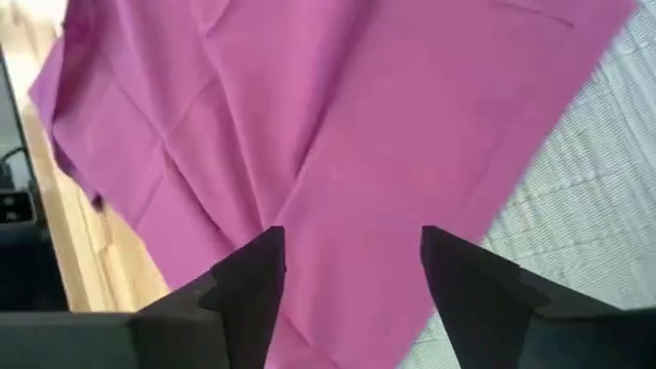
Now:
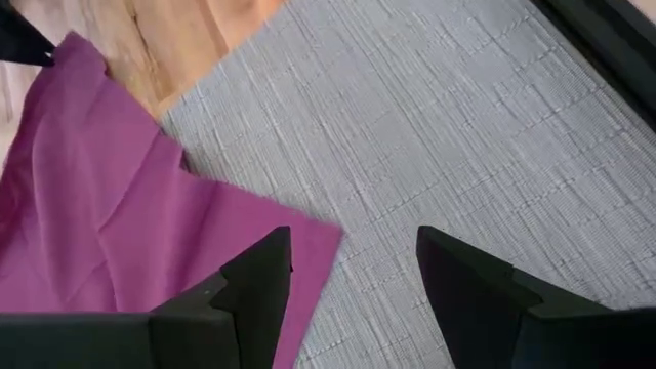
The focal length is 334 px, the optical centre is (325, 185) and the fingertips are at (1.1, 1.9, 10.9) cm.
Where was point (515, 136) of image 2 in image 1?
out of view
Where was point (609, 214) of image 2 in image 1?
out of view
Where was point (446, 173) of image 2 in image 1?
out of view
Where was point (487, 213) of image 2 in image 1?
out of view
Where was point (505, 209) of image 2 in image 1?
out of view
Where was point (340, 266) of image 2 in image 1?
[612, 64]
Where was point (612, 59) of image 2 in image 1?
out of view
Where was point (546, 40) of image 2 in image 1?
out of view
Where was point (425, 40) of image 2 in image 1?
out of view
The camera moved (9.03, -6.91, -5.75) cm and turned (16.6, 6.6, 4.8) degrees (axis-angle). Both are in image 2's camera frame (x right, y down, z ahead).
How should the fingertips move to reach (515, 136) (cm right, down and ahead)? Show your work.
Same point in image 1: out of view, so can't triangulate
Depth ~ 18.4 cm
Right of the camera = (x - centre x) * depth / focal length = (515 - 325) * 18.4 / 334 = 10.5 cm
Down from the camera = (y - centre y) * depth / focal length = (136 - 185) * 18.4 / 334 = -2.7 cm
From the fingertips = (right, down, depth) - fingertips = (10.5, -2.7, 18.4) - (1.1, 1.9, 10.9) = (9.4, -4.6, 7.5) cm
Between the fingers? no
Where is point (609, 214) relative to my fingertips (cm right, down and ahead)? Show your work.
Same point in image 1: out of view, so can't triangulate
Depth ~ 16.2 cm
Right of the camera ~ 14.0 cm
Down from the camera ~ 1.4 cm
From the fingertips = (right, down, depth) - fingertips = (14.0, 1.4, 16.2) - (1.1, 1.9, 10.9) = (12.9, -0.5, 5.3) cm
Between the fingers? no
